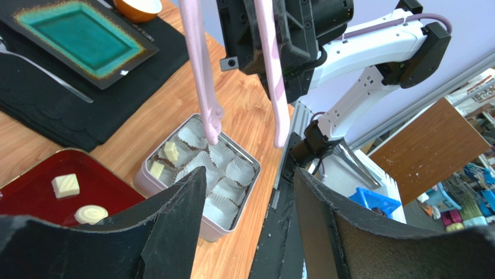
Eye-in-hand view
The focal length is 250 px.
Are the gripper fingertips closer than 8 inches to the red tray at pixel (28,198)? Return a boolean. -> false
